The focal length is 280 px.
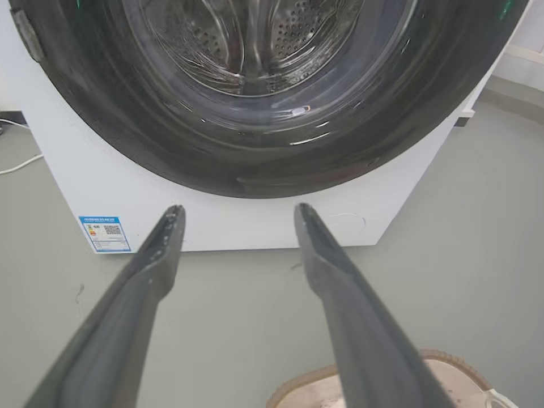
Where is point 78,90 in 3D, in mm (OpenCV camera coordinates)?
(-223, -131, 292)

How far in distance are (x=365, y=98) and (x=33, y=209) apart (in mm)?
829

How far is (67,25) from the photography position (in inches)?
9.80

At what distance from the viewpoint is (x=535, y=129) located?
1.287 m

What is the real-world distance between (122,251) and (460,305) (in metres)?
0.741

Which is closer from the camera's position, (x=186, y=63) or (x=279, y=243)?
(x=186, y=63)

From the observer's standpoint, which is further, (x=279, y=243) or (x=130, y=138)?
(x=279, y=243)

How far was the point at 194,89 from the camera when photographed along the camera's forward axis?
0.357m

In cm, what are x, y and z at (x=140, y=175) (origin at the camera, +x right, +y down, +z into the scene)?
(-21.2, -4.5, 42.9)

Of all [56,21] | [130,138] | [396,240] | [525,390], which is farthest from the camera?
[396,240]

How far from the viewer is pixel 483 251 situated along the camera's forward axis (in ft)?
2.438

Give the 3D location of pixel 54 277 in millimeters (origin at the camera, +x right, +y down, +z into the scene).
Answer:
(-467, 159, 549)

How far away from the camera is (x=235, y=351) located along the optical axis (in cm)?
50.2

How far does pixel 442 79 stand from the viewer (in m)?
0.331

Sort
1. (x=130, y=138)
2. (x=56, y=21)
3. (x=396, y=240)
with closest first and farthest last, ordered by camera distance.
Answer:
(x=56, y=21), (x=130, y=138), (x=396, y=240)

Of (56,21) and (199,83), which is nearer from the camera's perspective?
(56,21)

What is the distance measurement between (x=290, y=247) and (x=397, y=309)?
0.843 feet

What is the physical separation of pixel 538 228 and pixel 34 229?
1.370 meters

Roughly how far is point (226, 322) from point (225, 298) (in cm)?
4.7

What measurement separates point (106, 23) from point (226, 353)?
52.4 centimetres

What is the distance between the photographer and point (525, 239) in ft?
2.602

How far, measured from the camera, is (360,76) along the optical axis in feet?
1.164

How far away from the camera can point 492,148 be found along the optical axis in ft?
3.709
